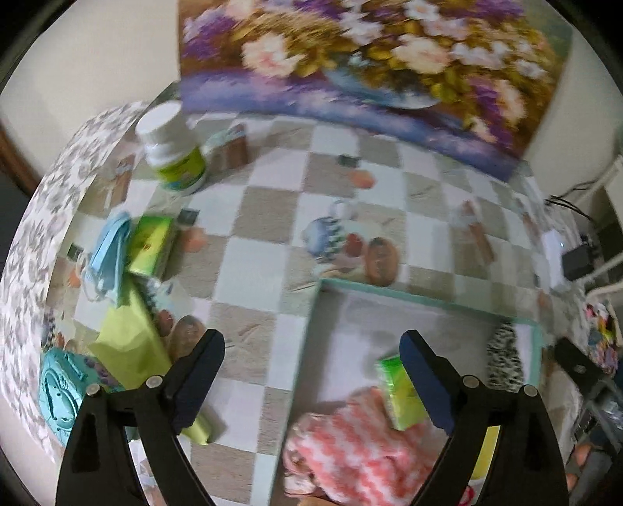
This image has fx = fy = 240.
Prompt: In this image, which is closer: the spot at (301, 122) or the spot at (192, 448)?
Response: The spot at (192, 448)

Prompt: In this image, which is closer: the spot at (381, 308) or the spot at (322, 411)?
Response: The spot at (322, 411)

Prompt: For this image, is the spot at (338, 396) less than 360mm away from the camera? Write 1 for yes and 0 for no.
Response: 1

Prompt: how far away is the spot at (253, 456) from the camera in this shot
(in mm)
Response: About 160mm

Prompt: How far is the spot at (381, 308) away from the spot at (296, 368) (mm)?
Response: About 94mm

